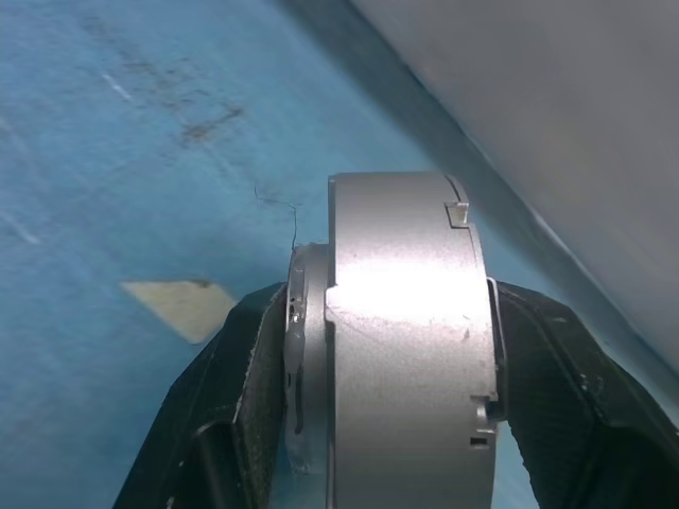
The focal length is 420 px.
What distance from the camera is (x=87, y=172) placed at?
14.6cm

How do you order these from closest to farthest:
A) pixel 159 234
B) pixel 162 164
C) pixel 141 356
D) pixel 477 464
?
pixel 477 464, pixel 141 356, pixel 159 234, pixel 162 164

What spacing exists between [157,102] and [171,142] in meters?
0.026

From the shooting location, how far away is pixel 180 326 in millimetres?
137

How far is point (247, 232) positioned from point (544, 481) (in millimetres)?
143

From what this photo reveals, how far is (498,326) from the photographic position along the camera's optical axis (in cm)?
8.7

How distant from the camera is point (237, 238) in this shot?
0.577 feet

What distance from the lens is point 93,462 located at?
10.1cm

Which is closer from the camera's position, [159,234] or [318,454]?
[318,454]

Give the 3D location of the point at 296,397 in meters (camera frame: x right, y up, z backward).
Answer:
(-0.009, -0.028, -0.082)

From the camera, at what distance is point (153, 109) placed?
188 millimetres

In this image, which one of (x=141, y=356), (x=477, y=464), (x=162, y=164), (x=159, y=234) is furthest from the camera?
(x=162, y=164)

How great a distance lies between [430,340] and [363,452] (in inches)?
0.90

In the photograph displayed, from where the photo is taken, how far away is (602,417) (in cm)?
6.0

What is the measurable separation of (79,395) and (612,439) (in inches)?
4.67

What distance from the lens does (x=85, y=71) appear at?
0.570ft

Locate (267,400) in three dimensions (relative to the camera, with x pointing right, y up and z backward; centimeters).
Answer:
(-1.4, -2.6, -7.7)

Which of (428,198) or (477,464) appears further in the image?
(428,198)

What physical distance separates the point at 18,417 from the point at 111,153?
0.331 feet

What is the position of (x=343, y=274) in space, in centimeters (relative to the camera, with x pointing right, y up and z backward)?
(0.0, -0.3, -8.2)

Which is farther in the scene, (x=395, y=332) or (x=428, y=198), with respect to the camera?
(x=428, y=198)

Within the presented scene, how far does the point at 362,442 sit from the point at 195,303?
93 mm

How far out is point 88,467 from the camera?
10.0cm
